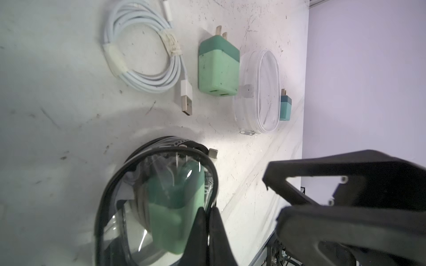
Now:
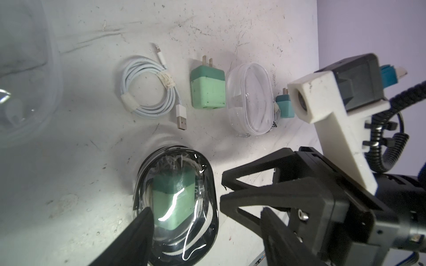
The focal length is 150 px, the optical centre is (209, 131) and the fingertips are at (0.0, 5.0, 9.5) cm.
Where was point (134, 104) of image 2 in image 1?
[124, 64]
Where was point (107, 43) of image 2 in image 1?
out of view
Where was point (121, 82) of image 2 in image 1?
[108, 25]
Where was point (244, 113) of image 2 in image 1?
[255, 106]
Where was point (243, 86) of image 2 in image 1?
[257, 75]
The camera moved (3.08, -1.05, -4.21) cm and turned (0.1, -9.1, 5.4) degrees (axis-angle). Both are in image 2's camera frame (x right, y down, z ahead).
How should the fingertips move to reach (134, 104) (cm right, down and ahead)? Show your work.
Match in image 1: (124, 64)
Lens distortion: small
Corrected for the turn = (124, 64) rotated by (-0.1, 9.1, -5.4) degrees = (148, 76)
Shift in y = 76 - 104 = -28 px
Pixels from centre = 76 - 131 = -55 px
Depth = (focal length · move down - pixels from centre · move ahead) / shift = (150 · (-1.05) - (-55) · (-4.21)) / (-28) = (-157.5 - 231.55) / (-28) = -389.05 / (-28) = 13.9 cm
Right of the camera ≈ -6.9 cm
Down from the camera ≈ -2.3 cm
From the fingertips = (right, down, depth) - fingertips = (-6.9, -2.3, 13.9) - (0.0, 5.0, 9.5) = (-6.9, -7.3, 4.4) cm
Would closing now pinch that exact spot? no
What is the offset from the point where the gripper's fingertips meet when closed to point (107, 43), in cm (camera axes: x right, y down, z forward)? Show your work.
Match in image 1: out of view, so can't triangulate
Depth ≈ 13.8 cm
Right of the camera ≈ -9.4 cm
Down from the camera ≈ -7.5 cm
From the fingertips = (right, down, depth) - fingertips = (-9.4, -7.5, 13.8) - (0.0, 5.0, 9.5) = (-9.4, -12.5, 4.3) cm
Would closing now pinch that exact spot? no
